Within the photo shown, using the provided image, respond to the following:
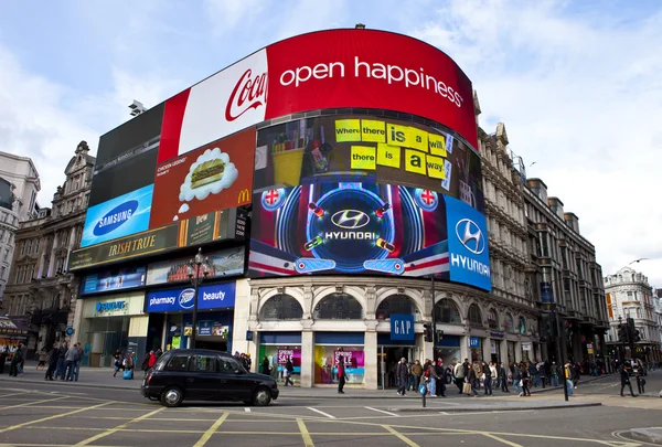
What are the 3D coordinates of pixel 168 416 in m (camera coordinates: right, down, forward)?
(-4.25, 5.05, 12.62)

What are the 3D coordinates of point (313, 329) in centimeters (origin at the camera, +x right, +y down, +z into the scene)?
(-101, 627, 2859)

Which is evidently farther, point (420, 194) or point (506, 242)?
point (506, 242)

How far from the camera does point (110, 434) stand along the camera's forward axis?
9484 millimetres

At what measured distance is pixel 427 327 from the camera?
2347cm

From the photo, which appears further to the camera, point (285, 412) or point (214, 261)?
point (214, 261)

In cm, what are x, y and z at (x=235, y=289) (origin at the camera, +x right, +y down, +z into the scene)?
(-645, 448, 3266)

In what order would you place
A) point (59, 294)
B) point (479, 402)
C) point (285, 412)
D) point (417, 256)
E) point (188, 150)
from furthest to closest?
1. point (59, 294)
2. point (188, 150)
3. point (417, 256)
4. point (479, 402)
5. point (285, 412)

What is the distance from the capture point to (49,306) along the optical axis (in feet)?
169

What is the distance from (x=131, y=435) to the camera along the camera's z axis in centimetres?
943

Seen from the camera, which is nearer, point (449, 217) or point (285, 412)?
point (285, 412)

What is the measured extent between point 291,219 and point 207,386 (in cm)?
1598

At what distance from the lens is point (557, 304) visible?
49.6 meters

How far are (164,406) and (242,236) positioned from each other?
1770 centimetres

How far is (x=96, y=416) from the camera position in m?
12.1

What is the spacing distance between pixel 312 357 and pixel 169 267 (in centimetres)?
1550

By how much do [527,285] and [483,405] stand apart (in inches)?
1269

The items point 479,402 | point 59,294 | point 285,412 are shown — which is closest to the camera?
point 285,412

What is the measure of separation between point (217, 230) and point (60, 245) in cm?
3061

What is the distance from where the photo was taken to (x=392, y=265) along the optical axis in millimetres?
29453

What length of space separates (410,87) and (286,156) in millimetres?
10204

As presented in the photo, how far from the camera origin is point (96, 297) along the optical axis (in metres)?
45.0

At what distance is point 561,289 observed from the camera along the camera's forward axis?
5303cm
